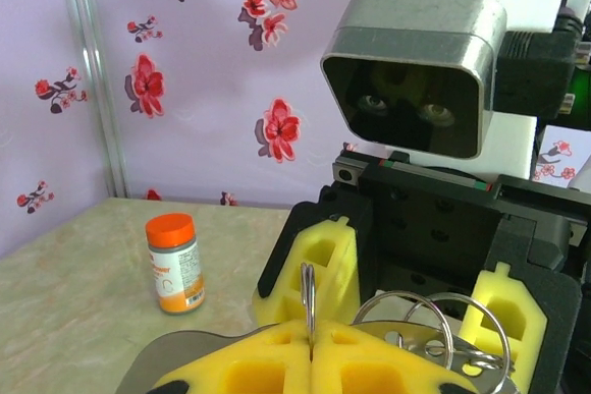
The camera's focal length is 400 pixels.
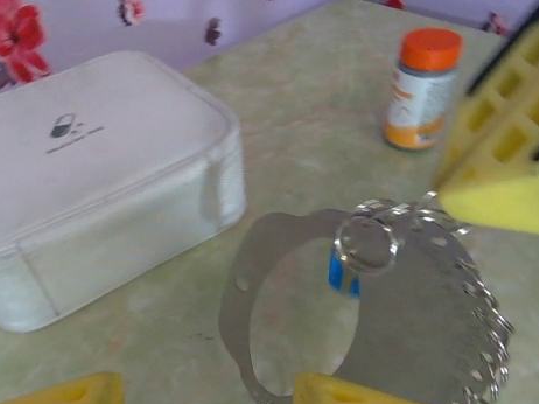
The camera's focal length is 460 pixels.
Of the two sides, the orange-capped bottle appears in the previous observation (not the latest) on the left.
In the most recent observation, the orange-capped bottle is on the right.
